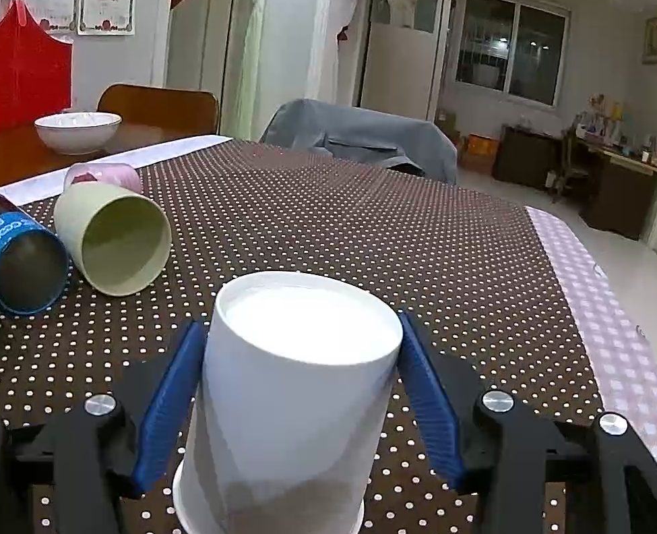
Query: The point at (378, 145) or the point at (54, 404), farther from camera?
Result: the point at (378, 145)
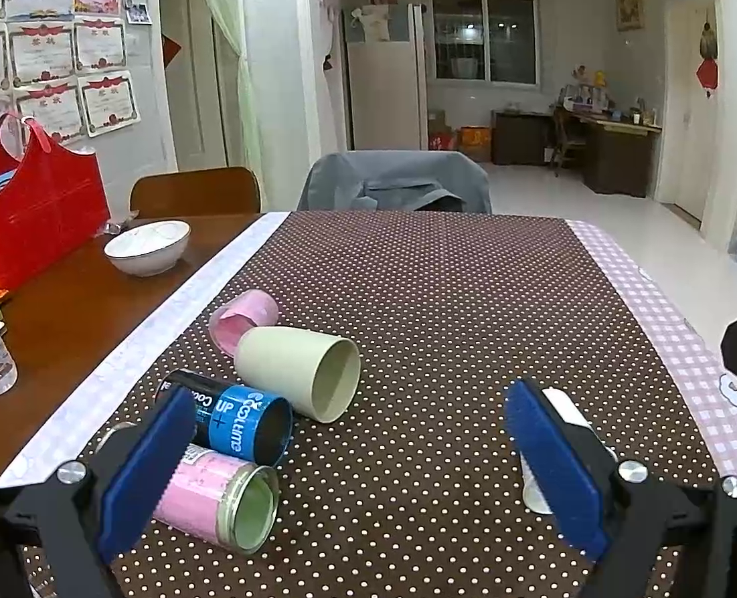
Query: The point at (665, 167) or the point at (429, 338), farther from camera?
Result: the point at (665, 167)
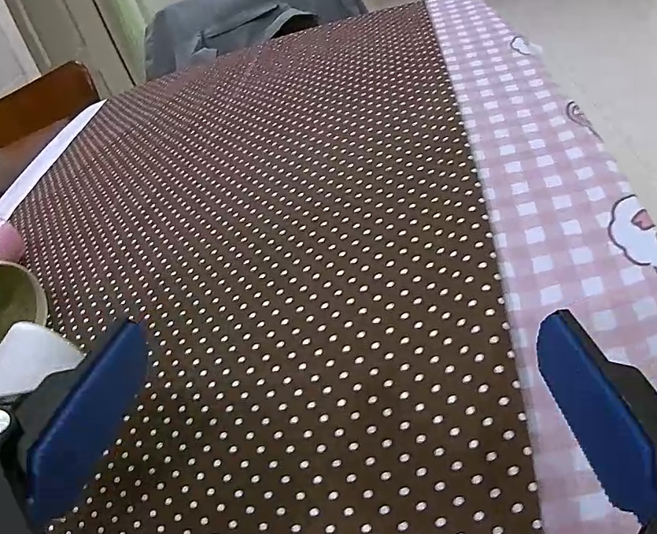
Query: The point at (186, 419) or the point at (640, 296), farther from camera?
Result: the point at (186, 419)
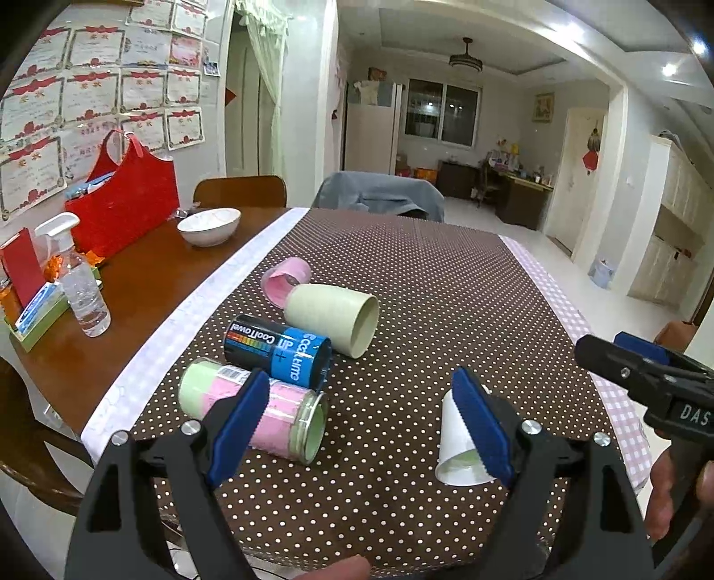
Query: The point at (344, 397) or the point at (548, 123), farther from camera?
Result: the point at (548, 123)
